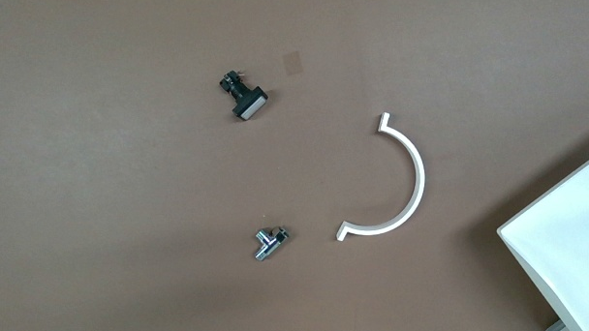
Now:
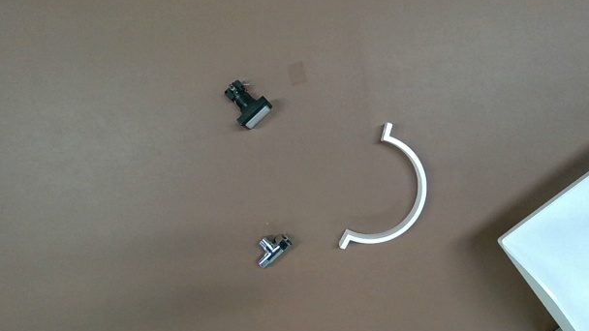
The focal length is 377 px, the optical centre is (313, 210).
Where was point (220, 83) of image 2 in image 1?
[215, 74]
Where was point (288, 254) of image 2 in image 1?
[285, 246]
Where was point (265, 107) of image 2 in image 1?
[261, 98]
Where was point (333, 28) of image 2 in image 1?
[329, 17]
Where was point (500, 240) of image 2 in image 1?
[499, 231]
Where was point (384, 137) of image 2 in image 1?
[381, 128]
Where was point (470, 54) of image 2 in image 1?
[468, 42]
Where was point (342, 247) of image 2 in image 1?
[339, 239]
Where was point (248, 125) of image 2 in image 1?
[243, 116]
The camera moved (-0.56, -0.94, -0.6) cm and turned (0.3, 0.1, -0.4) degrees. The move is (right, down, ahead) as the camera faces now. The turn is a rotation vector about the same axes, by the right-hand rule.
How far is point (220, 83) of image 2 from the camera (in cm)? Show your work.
Match in image 1: (215, 74)
Lens distortion: small
Without the rotation = (215, 74) rotated by (-0.3, -0.1, 0.4) degrees = (215, 75)
Parallax in y = 75 - 83 = -8 px, too small to triangulate
Estimated depth ≈ 53.9 cm
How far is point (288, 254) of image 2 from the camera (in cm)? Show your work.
Match in image 1: (285, 246)
Lens distortion: small
Without the rotation = (285, 246) rotated by (-0.3, -0.1, 0.4) degrees = (284, 248)
Parallax in y = 248 - 254 = -6 px, too small to triangulate
Estimated depth ≈ 57.8 cm
